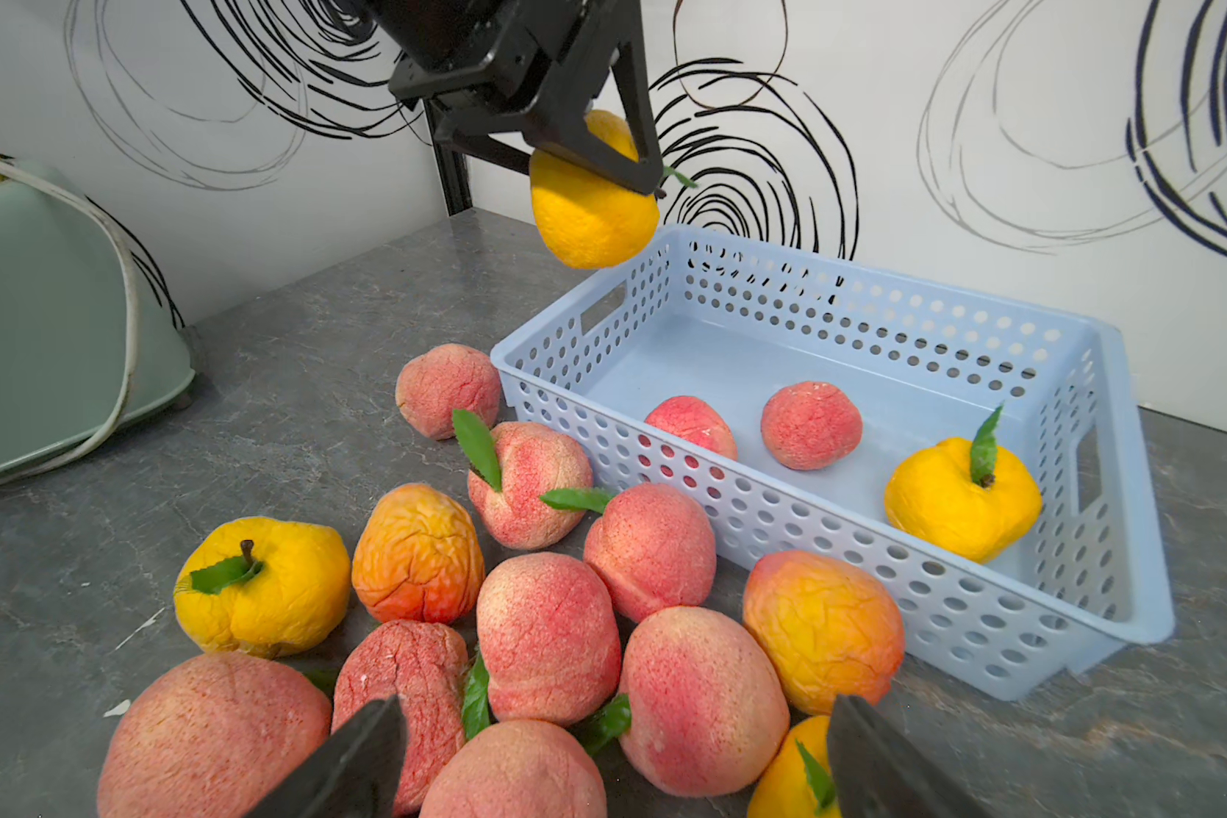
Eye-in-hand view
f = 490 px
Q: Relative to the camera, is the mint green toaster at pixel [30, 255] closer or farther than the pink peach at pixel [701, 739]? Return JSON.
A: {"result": "farther"}
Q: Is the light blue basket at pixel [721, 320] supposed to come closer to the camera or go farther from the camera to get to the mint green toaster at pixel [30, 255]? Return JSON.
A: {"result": "closer"}
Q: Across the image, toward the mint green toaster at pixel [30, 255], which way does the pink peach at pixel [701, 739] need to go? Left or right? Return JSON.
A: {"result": "left"}
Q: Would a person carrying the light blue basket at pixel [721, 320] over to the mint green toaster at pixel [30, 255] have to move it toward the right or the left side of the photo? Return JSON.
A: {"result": "left"}
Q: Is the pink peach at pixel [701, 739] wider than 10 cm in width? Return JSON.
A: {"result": false}
